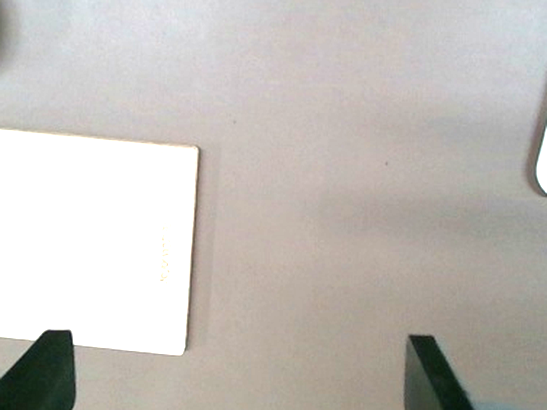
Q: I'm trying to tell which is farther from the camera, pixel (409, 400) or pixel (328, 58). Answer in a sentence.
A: Comparing pixel (409, 400) with pixel (328, 58), the object at greater depth is pixel (328, 58).
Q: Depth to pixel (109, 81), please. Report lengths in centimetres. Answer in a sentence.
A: Measured from the camera, pixel (109, 81) is 58.2 cm away.
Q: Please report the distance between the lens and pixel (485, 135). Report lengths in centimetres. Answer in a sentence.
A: The z-distance from the camera to pixel (485, 135) is 59.0 cm.
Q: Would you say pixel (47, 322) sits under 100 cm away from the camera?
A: yes
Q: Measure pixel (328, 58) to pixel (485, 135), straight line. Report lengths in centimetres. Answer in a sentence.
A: Measured in 3D, the distance from pixel (328, 58) to pixel (485, 135) is 18.6 cm.
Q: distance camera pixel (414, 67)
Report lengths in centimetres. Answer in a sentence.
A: The z-distance from the camera to pixel (414, 67) is 57.2 cm.
